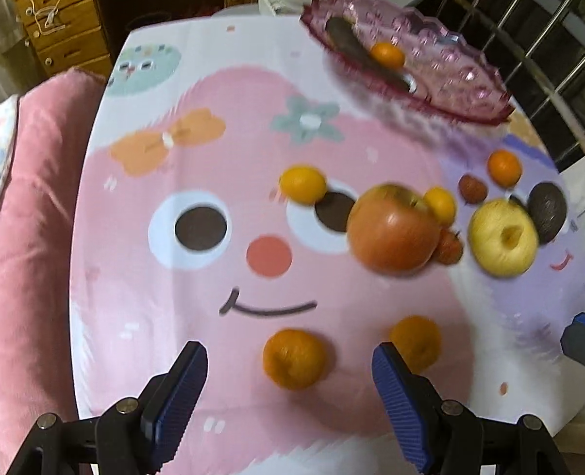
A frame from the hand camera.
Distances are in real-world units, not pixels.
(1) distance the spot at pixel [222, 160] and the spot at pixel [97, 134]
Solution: roughly 14.5 cm
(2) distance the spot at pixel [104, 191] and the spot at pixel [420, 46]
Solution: roughly 44.6 cm
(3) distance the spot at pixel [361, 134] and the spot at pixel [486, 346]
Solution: roughly 23.6 cm
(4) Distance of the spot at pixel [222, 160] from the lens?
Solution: roughly 24.9 cm
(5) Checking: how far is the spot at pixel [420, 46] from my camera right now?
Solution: roughly 34.8 cm
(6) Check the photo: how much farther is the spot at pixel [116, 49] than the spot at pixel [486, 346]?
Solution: roughly 72.7 cm
